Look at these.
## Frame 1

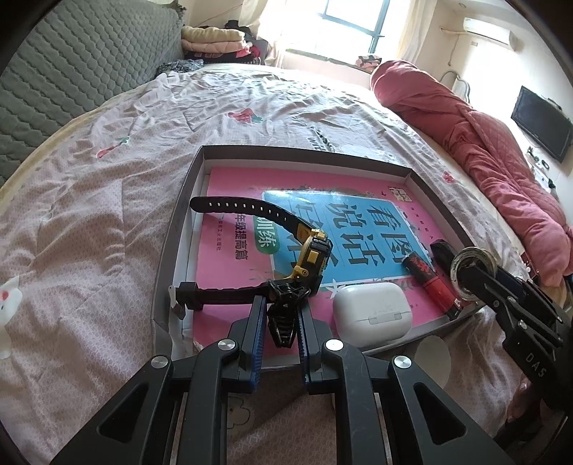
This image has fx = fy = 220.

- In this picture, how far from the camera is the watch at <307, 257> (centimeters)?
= 12.9
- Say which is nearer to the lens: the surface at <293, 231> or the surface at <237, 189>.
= surface at <293, 231>
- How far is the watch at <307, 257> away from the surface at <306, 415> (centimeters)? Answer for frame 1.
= 9.6
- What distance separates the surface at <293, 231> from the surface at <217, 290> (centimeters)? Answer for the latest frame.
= 7.9
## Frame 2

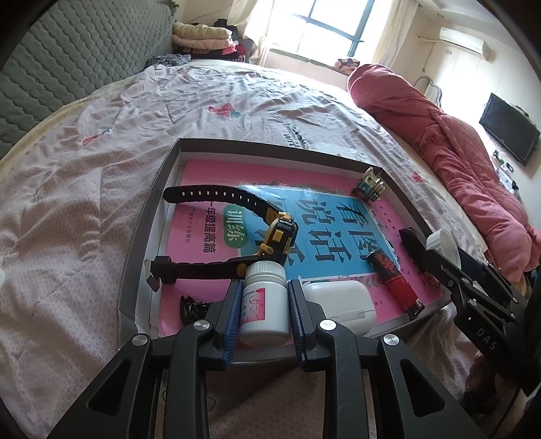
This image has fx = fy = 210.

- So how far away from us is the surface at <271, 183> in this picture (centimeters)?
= 23.8
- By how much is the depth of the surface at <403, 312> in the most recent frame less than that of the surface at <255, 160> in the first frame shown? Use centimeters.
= 9.5
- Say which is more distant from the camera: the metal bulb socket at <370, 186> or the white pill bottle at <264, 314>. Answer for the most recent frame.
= metal bulb socket
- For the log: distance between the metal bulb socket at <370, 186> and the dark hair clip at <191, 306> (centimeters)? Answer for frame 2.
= 23.8
